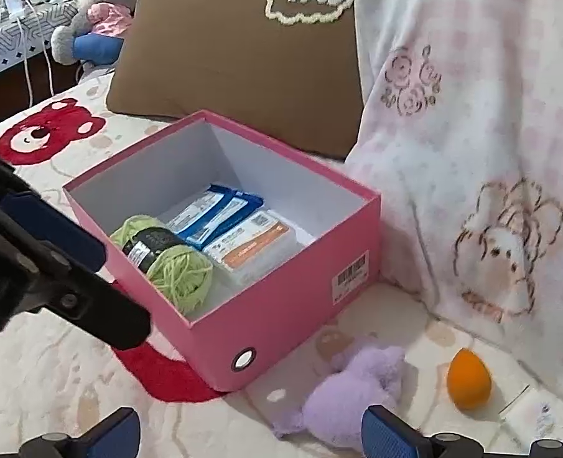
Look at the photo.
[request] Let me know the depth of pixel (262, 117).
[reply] 63.7 cm
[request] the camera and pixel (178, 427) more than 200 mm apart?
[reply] yes
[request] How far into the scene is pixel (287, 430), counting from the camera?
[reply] 34.3 cm
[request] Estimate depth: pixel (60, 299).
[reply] 18.0 cm
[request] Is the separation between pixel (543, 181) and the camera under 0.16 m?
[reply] no
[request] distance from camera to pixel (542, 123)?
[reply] 33.9 cm
